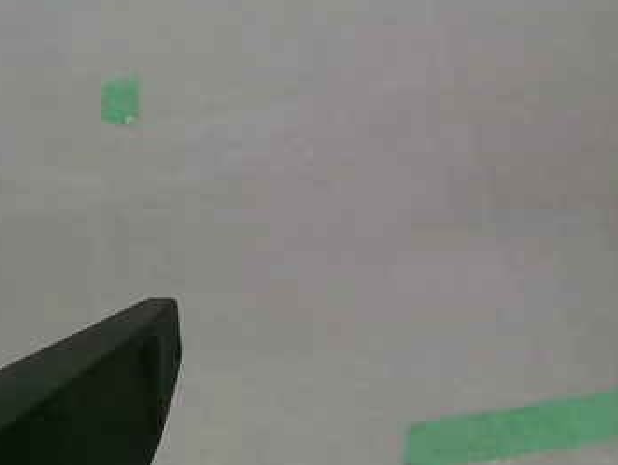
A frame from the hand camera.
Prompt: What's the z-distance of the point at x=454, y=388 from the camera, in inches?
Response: The point at x=454, y=388 sits about 11.3 in away.

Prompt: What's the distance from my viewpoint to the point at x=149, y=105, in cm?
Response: About 35.9 cm.

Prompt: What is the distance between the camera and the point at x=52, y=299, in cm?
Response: That's 32.0 cm.

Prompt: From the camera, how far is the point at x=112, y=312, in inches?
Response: Roughly 12.4 in from the viewpoint.

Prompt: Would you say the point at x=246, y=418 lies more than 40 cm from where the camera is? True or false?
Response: false

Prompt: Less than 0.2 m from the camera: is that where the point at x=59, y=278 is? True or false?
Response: false

